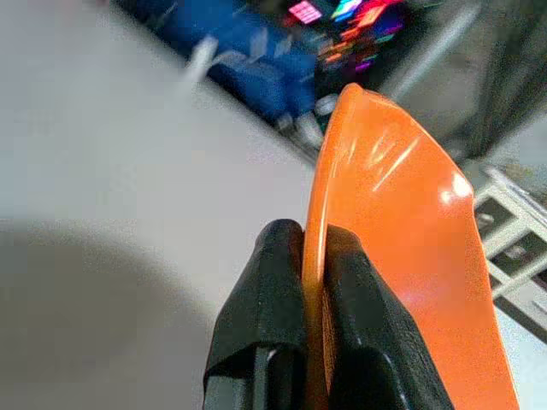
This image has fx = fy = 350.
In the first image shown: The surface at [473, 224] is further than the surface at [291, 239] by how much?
4.4 inches.
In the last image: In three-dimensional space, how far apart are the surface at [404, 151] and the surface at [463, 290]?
About 3.8 inches, straight-line.
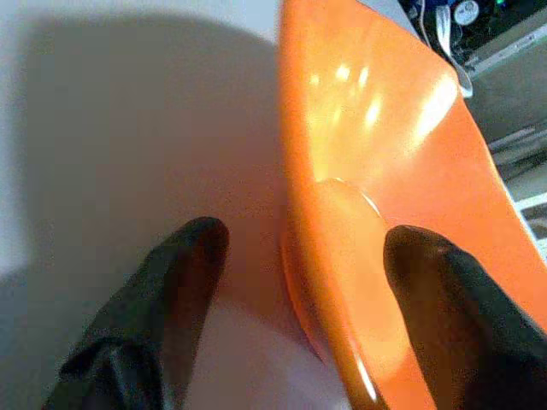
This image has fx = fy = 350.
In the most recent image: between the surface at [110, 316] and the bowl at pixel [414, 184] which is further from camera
The bowl at pixel [414, 184], by depth.
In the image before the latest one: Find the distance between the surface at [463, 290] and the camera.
Looks like 7.7 inches.
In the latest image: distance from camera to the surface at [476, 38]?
The camera is 28.7 inches from the surface at [476, 38].
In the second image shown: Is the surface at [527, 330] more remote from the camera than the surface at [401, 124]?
nope
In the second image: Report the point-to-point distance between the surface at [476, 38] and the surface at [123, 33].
approx 32.8 inches
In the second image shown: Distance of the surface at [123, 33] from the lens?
It's about 4.6 inches away.
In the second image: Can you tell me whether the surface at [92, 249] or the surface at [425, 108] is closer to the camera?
The surface at [92, 249] is in front.
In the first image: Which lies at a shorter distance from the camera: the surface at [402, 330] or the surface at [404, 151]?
The surface at [402, 330] is closest.
